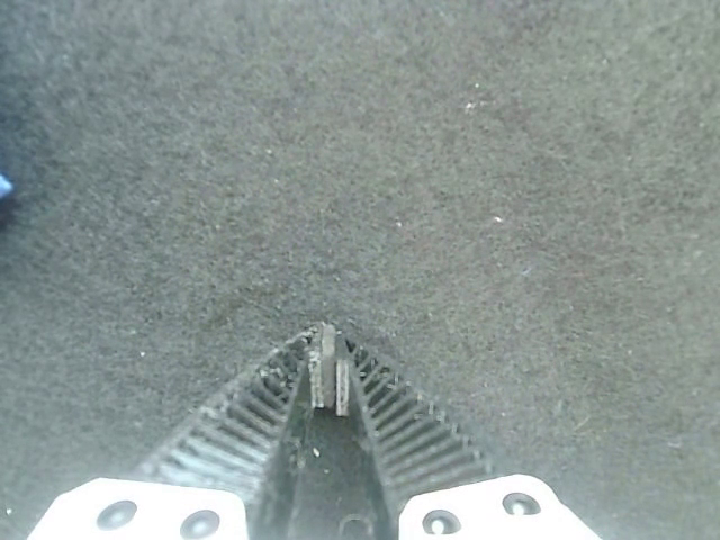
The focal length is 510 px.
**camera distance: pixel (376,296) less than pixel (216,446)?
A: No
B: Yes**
A

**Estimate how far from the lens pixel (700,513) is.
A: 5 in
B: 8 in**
A

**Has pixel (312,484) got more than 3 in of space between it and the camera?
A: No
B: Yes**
B

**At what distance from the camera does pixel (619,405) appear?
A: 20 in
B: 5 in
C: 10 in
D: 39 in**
B

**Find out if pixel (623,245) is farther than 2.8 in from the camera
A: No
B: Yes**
B

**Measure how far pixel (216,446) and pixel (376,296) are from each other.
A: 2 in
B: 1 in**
A

